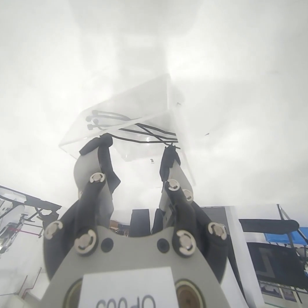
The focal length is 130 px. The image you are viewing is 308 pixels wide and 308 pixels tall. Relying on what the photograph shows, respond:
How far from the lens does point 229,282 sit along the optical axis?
30.6 cm

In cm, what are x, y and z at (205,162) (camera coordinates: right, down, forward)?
(6.5, 1.2, 18.1)

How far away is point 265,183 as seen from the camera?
0.211 meters

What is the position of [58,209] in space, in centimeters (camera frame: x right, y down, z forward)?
(-158.5, 90.6, 194.8)

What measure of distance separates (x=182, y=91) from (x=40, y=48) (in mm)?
109

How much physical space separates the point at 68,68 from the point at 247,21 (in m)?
0.117

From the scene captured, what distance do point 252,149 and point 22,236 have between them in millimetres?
5928

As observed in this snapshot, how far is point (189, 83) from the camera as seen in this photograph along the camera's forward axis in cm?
10.2

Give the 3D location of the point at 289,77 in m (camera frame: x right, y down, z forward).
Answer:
(0.089, -0.051, 0.099)

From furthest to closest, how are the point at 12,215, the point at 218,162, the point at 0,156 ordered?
the point at 12,215 > the point at 0,156 > the point at 218,162

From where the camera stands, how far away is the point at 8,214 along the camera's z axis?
1930 millimetres

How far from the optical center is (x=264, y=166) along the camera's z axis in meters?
0.179

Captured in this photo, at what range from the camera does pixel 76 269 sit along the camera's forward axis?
5.3 cm

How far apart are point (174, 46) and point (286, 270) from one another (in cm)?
197.1

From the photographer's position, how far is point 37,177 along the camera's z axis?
25.9 cm

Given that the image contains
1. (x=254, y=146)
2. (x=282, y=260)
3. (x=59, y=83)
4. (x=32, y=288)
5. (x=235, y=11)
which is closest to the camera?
(x=235, y=11)

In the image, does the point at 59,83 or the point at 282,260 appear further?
the point at 282,260

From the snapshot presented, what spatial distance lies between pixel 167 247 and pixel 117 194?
0.261 meters

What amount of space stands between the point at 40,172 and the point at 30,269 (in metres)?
5.985

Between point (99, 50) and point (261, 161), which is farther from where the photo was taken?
point (261, 161)

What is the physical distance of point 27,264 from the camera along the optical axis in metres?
3.484

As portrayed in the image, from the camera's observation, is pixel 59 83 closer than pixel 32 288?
Yes

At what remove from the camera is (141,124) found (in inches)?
5.21
